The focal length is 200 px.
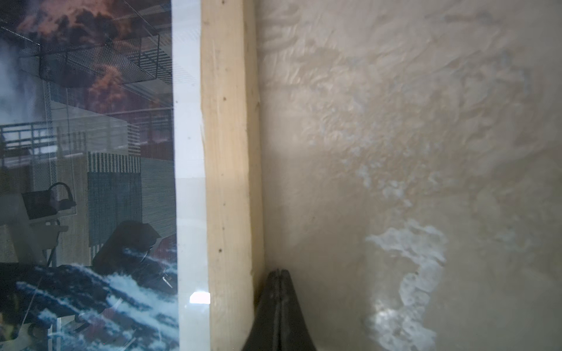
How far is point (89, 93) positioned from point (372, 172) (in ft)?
0.53

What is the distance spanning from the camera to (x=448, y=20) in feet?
0.28

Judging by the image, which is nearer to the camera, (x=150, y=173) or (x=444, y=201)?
(x=444, y=201)

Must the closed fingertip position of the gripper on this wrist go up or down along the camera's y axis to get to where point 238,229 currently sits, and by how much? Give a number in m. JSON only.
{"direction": "up", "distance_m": 0.028}

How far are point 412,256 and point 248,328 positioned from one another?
7.7 cm

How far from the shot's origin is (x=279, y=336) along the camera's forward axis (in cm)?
6.6

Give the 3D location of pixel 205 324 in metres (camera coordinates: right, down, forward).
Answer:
(-0.037, 0.073, 0.102)

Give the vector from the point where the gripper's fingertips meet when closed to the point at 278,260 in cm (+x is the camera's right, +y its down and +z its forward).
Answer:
(0.1, -1.0, 0.4)

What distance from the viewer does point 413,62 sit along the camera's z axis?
0.291 feet

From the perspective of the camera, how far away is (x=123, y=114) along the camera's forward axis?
112 millimetres

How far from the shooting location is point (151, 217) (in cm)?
10.7

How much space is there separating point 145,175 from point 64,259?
0.241ft

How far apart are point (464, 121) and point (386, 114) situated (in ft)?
0.10

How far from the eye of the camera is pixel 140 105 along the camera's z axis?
0.11m

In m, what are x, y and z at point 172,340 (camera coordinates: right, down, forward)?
(-0.057, 0.084, 0.106)

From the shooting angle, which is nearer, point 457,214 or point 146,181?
point 457,214

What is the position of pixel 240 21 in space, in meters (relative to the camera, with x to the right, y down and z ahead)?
(-0.016, -0.063, 0.087)

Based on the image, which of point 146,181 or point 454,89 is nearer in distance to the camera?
point 454,89

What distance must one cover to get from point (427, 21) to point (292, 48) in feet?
0.20

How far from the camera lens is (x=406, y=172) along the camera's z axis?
0.09m

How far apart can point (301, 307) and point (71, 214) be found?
0.464ft

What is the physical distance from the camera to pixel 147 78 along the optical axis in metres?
0.11

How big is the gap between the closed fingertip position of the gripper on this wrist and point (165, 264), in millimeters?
60

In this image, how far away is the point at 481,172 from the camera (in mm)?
84

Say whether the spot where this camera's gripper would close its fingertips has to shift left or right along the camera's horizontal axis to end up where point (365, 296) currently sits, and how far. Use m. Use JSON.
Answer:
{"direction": "right", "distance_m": 0.042}
